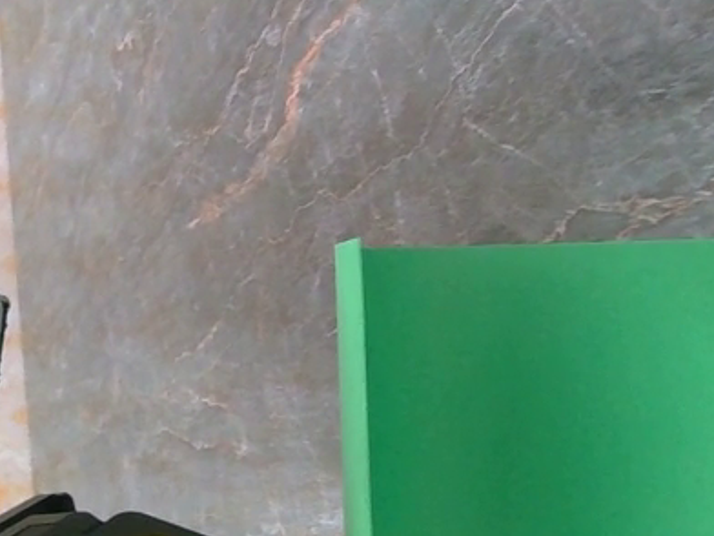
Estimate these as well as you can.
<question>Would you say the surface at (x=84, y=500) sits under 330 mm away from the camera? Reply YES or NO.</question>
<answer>NO</answer>
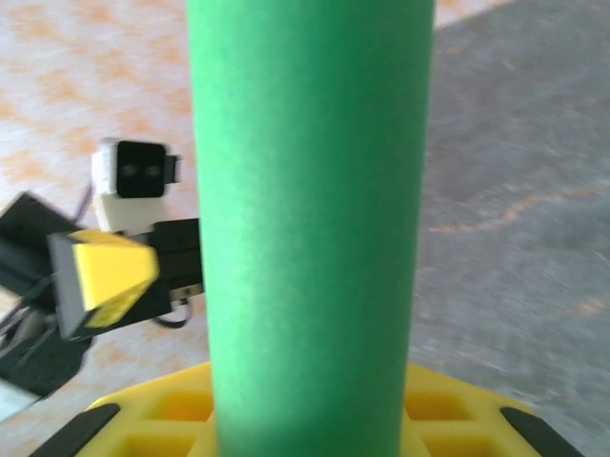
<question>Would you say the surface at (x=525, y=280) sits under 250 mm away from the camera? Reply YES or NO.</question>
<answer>NO</answer>
